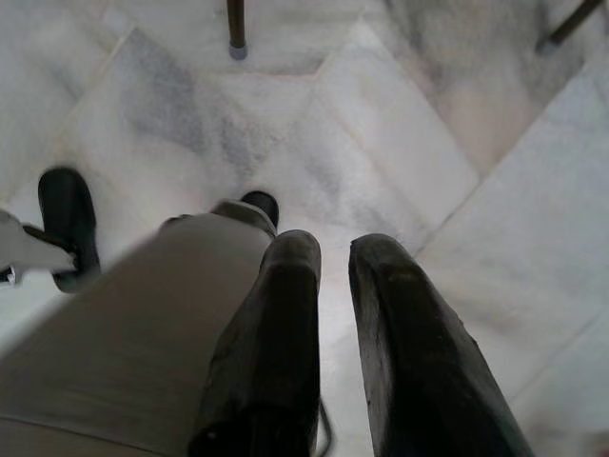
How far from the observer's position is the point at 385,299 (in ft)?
0.220

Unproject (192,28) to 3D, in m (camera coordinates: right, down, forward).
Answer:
(-0.166, -0.287, 0.570)

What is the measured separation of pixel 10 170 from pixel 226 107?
34.7cm

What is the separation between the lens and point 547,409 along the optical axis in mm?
764

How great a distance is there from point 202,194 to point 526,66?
21.46 inches

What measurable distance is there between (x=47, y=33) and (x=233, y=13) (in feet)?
0.942

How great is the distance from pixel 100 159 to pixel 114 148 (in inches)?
1.15

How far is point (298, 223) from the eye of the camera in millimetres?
626

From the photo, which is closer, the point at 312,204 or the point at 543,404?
the point at 312,204

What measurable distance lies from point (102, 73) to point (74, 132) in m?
0.098

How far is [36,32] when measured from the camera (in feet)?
1.832

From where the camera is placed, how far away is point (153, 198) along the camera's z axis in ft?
1.994

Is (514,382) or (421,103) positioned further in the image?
(514,382)

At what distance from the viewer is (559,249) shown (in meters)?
0.658

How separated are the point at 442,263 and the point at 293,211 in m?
0.270

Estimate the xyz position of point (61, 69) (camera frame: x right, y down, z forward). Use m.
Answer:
(-0.360, -0.224, 0.567)

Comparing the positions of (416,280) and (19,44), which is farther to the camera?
(19,44)

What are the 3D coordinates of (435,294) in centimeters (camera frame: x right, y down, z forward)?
(2.4, 1.3, 6.9)

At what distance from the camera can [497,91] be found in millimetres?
599

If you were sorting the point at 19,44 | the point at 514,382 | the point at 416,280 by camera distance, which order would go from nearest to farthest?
the point at 416,280 < the point at 19,44 < the point at 514,382

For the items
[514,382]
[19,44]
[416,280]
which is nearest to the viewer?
[416,280]

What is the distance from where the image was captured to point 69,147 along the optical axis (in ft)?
1.921

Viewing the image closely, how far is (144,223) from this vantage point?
615 mm
